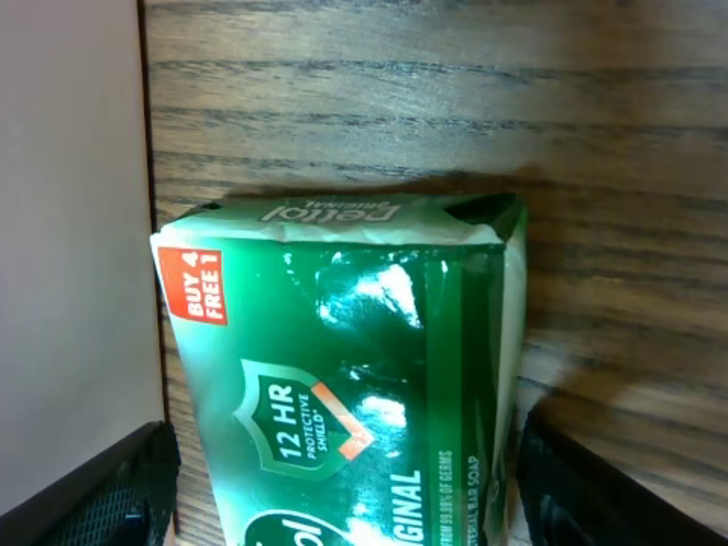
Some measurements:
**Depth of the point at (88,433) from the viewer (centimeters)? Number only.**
9.7

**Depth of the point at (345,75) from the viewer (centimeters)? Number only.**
8.0

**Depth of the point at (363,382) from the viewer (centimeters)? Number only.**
6.8

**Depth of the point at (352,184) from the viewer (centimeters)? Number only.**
8.7

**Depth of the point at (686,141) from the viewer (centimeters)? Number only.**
7.1

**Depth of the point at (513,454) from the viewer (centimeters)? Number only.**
10.0

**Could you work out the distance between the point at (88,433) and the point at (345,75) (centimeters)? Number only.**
8.5

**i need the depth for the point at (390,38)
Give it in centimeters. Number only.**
7.6

